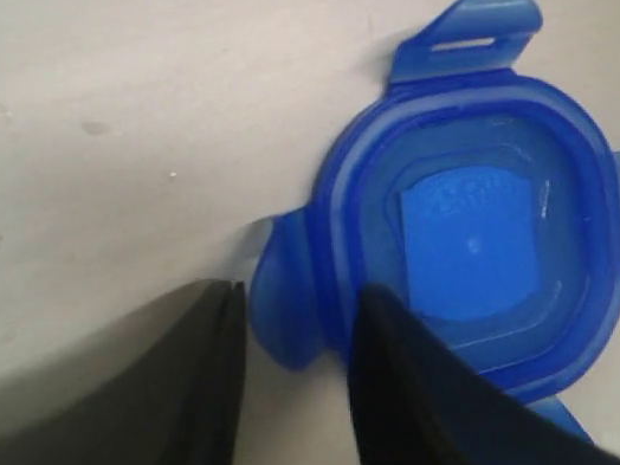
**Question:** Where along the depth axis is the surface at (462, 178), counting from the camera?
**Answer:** 0.132 meters.

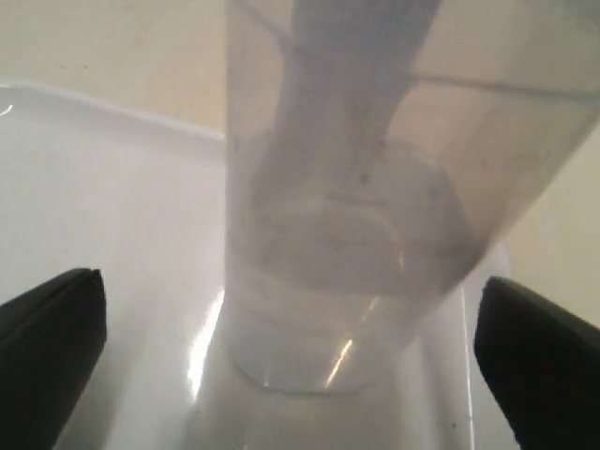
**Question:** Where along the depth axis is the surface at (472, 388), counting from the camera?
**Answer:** 0.182 meters.

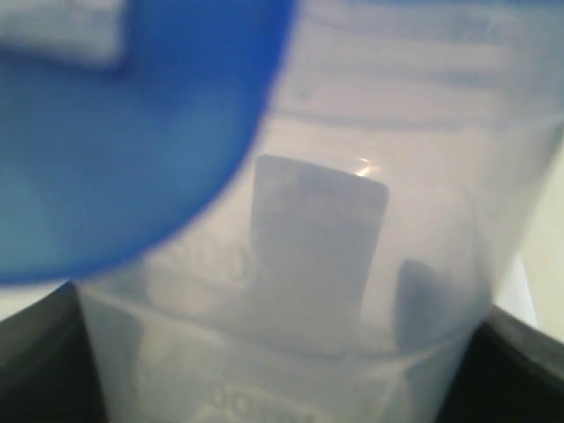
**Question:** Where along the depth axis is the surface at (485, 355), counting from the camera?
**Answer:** 0.085 meters.

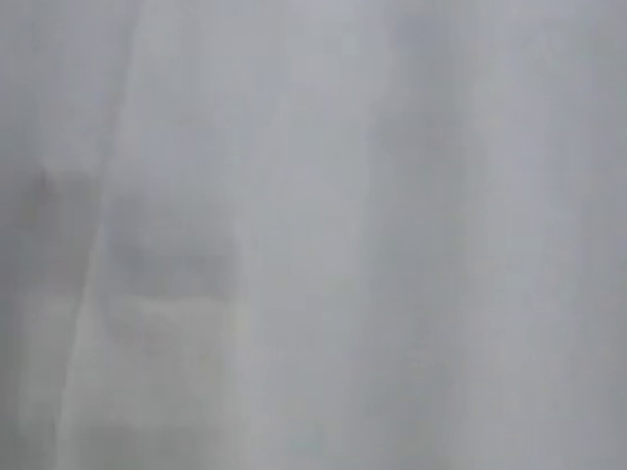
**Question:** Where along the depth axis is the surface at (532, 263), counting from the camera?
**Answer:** 0.660 meters.

